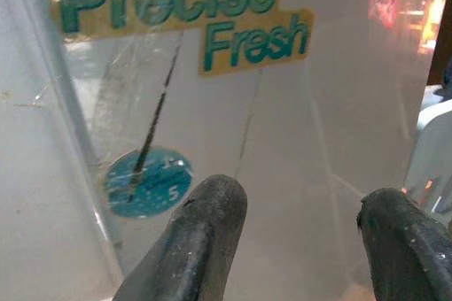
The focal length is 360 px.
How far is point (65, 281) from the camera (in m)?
0.843
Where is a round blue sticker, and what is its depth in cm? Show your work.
Location: (145, 195)
Edges: (107, 192), (191, 171)
Size in the image = sqrt((191 - 107)**2 + (192 - 171)**2) = 87 px
Real size ~ 6.8 cm
Depth = focal length * real size / size in the image = 360 * 6.8 / 87 = 28.1 cm
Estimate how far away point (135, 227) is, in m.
0.303
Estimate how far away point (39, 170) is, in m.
0.697
